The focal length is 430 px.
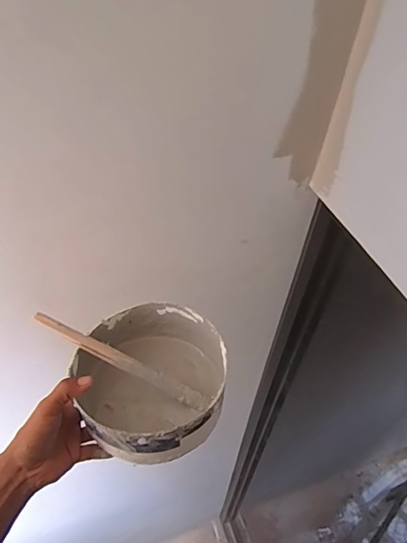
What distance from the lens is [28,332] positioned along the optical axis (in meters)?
0.713

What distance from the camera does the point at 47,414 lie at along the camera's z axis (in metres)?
0.455

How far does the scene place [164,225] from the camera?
679mm

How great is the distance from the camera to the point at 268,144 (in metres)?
0.603

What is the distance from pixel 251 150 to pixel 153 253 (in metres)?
0.229

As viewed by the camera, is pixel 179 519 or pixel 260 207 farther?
pixel 179 519

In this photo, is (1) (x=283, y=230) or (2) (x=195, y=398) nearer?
(2) (x=195, y=398)

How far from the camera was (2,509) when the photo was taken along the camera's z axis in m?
0.439

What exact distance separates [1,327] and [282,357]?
2.113ft

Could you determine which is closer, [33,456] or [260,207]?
[33,456]

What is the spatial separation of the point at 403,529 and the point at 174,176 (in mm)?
2586

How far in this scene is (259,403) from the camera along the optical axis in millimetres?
1232

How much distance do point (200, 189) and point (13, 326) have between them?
369mm

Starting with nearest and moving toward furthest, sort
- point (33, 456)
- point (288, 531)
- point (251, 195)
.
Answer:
point (33, 456), point (251, 195), point (288, 531)

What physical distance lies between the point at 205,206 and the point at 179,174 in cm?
7.5

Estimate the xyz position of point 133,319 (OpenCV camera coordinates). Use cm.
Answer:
(-9.1, 6.3, 56.8)

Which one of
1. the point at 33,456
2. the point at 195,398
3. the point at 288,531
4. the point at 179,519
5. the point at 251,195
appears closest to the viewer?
the point at 33,456

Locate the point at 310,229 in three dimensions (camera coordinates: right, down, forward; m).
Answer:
(0.184, -0.073, 0.750)

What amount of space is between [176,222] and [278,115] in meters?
0.219

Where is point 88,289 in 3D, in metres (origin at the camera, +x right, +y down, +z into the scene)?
(-0.191, 0.030, 0.721)

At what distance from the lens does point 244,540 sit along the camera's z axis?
7.255ft

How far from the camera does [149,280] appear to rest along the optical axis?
744 millimetres

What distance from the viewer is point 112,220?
64.7 centimetres
